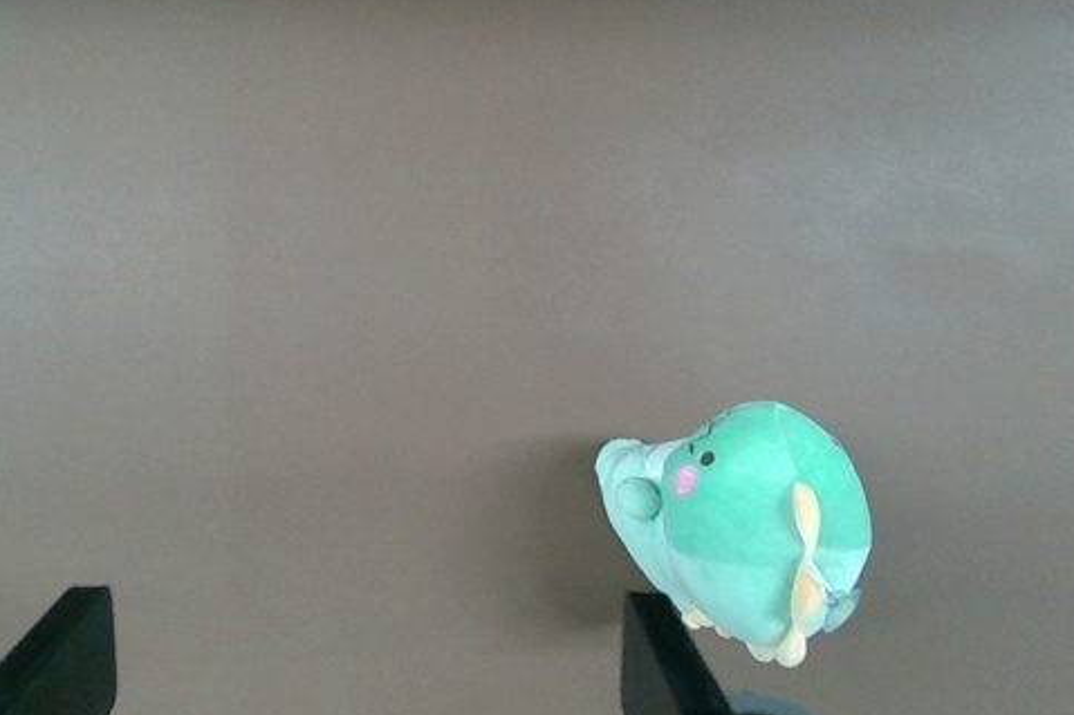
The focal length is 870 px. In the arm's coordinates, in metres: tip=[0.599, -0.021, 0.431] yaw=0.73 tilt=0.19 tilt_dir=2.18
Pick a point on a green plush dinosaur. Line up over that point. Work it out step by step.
Green plush dinosaur: pixel (745, 516)
Where the gripper would land: (399, 430)
Error right in the image ≈ 0.171 m
Error up in the image ≈ -0.032 m
Image right, in the arm's axes = (cos(yaw), sin(yaw)) = (cos(0.73), sin(0.73)) = (0.745, 0.667)
Image up, in the arm's axes = (-sin(yaw), cos(yaw)) = (-0.667, 0.745)
Move = error right × image right + error up × image up = 0.171 × (0.745, 0.667) + (-0.032) × (-0.667, 0.745) = (0.149, 0.090) m
Goal = tip + move = (0.599, -0.021) + (0.149, 0.090) = (0.748, 0.069) m
Distance to move = √(0.149² + 0.090²) = 0.174 m
Lined up to begin with (within 0.02 m)? 0.174 ≥ 0.02, so no
